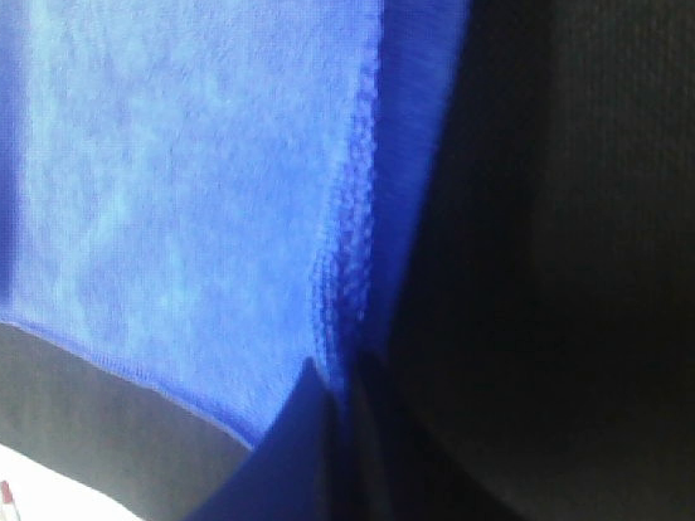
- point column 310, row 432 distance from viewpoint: 8.9 cm
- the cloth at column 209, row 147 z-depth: 15.2 cm
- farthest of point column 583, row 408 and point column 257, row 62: point column 257, row 62
